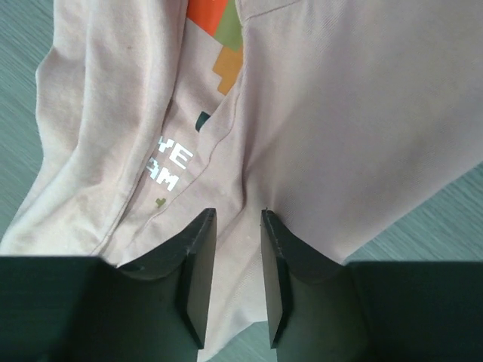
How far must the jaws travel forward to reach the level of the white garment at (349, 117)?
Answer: 20 millimeters.
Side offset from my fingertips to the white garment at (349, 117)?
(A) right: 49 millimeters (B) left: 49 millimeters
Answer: A
